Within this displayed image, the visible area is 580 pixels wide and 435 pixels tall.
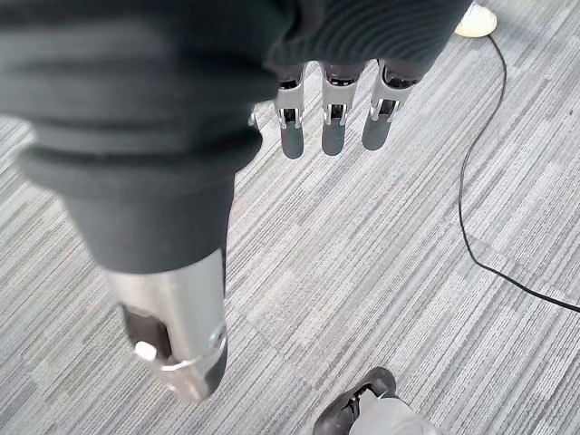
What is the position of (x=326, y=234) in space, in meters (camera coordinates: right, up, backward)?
(0.107, -0.006, -0.608)

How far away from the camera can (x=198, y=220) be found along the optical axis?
0.212ft

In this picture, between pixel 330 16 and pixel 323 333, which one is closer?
pixel 330 16

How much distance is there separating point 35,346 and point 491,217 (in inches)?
38.23

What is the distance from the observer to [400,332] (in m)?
0.539

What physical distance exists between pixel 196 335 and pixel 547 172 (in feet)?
2.587

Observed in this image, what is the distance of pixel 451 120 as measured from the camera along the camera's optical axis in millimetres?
651

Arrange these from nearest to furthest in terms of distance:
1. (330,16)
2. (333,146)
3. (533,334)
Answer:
(330,16)
(333,146)
(533,334)

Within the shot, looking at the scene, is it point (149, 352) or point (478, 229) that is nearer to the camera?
point (149, 352)

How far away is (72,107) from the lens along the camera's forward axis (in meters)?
0.047

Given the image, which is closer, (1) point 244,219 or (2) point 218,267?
(2) point 218,267

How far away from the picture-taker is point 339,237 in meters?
0.603

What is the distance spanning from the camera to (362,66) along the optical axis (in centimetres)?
12.8

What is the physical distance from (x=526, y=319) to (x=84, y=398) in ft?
2.746

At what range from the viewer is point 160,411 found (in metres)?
0.541

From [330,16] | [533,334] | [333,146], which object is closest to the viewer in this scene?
[330,16]

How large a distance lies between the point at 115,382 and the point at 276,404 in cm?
31.7

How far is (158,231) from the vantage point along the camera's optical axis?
61 millimetres

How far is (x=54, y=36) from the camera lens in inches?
1.61

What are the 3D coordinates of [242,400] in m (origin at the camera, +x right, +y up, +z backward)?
(-0.063, -0.315, -0.537)

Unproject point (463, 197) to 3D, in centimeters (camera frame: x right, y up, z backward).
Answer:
(38.9, 7.1, -59.8)

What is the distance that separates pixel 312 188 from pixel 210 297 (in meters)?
0.585

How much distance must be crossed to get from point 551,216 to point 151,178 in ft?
2.491
